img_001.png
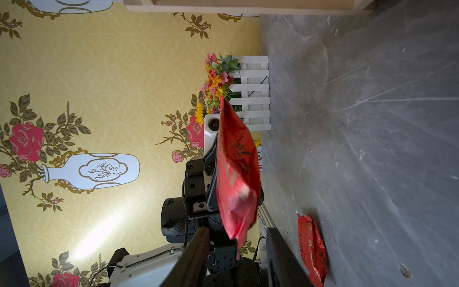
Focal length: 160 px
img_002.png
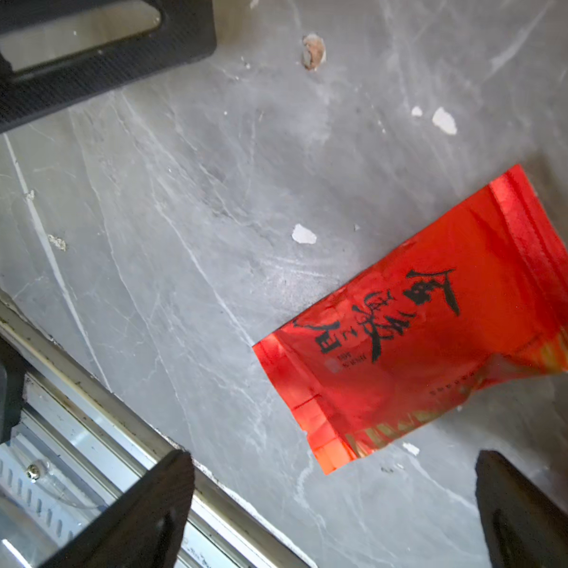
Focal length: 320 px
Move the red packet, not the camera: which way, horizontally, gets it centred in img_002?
left
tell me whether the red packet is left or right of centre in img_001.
right
